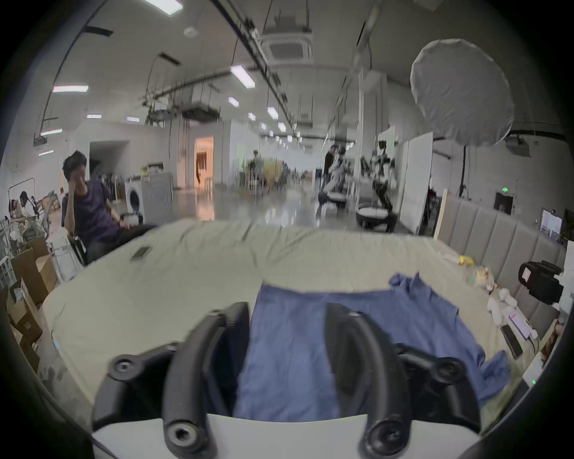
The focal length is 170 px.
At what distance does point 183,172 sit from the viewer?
6369 millimetres

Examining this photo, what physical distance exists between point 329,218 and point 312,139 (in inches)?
195.70

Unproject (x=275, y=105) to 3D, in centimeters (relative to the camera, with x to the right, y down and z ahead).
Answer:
(-50.2, -537.7, 606.5)

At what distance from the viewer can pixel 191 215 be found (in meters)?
3.23

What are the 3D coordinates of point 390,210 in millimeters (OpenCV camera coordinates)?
(1786, -345, 2576)

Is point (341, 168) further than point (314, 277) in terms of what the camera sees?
Yes

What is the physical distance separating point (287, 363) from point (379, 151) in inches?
121.41

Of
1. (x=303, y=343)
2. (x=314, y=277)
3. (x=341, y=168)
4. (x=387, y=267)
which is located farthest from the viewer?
(x=341, y=168)

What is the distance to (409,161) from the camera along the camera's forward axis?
2656 mm

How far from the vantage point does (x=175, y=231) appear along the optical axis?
34.89 inches

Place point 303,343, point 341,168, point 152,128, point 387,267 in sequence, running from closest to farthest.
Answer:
point 303,343
point 387,267
point 341,168
point 152,128

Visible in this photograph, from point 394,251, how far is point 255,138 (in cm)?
773.9

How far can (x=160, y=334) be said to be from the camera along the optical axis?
0.28 metres

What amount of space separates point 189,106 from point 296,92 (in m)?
4.41

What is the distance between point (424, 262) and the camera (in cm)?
66.5

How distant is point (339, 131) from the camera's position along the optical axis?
20.888ft

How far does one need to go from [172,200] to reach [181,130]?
5778mm

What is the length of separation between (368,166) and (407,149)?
4.589 feet

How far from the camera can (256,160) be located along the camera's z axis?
5944mm

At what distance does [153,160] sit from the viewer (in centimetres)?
529.7

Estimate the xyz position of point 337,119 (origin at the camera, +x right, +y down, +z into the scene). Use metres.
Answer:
(2.224, -4.858, 6.229)

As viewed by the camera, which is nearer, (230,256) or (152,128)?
(230,256)

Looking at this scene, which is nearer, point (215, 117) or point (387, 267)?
point (387, 267)
